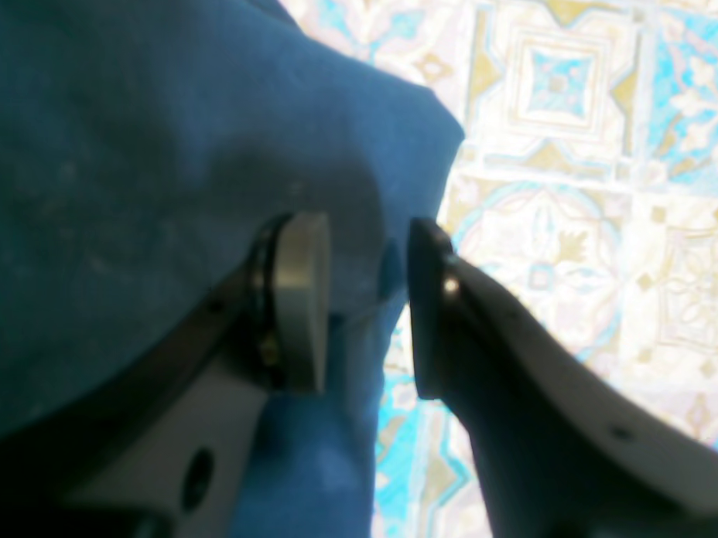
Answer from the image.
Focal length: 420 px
Query: How far into the scene is the spot at [665, 326], counting from the camera in mm? Roughly is fine.
Result: 200
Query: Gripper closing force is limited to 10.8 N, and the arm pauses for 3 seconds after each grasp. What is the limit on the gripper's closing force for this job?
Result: 10.8 N
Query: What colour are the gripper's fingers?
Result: Black and dark grey
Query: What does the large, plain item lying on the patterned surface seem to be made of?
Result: It seems to be made of soft woven or knitted fabric.
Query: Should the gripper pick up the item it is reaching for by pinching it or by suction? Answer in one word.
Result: Pinching
